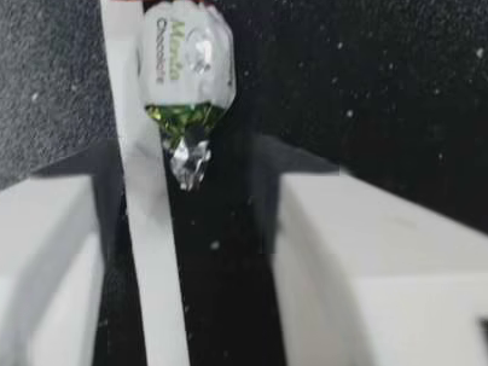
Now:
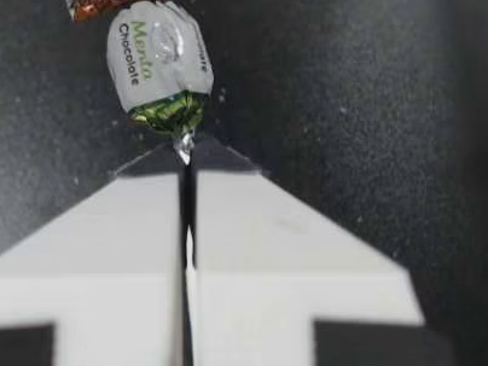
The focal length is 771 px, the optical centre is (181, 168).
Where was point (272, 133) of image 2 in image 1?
out of view
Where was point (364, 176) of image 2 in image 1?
out of view
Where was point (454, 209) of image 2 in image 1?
out of view
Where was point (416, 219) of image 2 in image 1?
out of view
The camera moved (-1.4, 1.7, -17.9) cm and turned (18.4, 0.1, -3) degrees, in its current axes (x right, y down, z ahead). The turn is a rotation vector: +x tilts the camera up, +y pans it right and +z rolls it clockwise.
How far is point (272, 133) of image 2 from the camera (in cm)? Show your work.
In image 1: out of view, so can't triangulate
Estimated depth ≈ 34.0 cm
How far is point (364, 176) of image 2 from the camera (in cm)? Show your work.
In image 1: out of view, so can't triangulate
Estimated depth ≈ 33.2 cm
